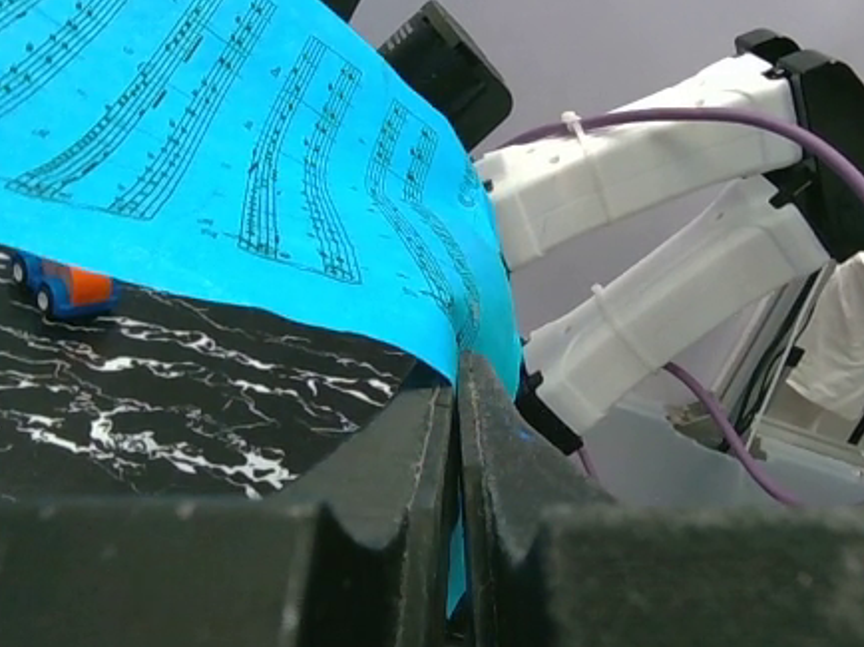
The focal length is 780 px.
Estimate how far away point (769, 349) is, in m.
0.800
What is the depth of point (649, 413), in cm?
83.4
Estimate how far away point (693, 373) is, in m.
0.840
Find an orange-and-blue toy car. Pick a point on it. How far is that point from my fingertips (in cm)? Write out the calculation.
Where the fingertips would meet: pixel (455, 368), depth ≈ 14.9 cm
Orange-and-blue toy car: pixel (66, 291), depth ≈ 64.1 cm
Ahead = object depth - fingertip depth = 64.1 - 14.9 = 49.2 cm
Right of the fingertips ≈ -32.8 cm
Down from the fingertips ≈ -0.3 cm
Straight-line distance = sqrt(ahead^2 + right^2 + down^2) = sqrt(49.2^2 + (-32.8)^2 + (-0.3)^2) = 59.1 cm
